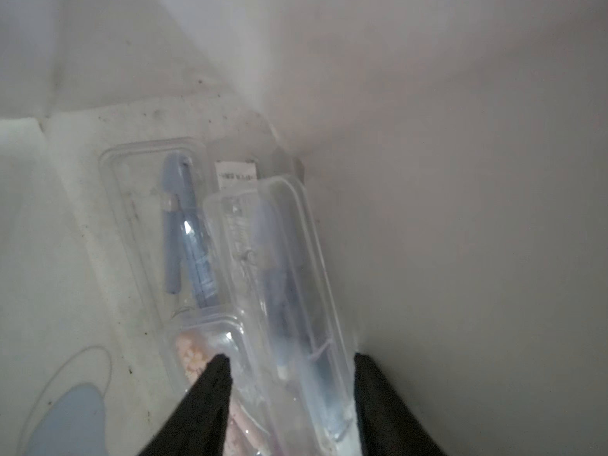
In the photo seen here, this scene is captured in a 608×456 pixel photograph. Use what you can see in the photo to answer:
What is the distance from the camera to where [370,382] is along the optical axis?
80 millimetres

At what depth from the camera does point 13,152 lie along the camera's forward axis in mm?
92

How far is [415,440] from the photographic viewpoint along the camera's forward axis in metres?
0.062

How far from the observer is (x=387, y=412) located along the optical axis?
0.069 meters

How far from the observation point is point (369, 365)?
0.290 feet

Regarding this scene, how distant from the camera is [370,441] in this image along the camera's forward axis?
0.251ft

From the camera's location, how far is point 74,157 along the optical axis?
10.6 cm

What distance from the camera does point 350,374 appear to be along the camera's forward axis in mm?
104

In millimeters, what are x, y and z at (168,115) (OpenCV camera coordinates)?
(-56, -43, 103)

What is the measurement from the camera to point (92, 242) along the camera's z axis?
0.112m

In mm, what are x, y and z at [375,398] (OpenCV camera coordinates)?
(20, 44, 74)
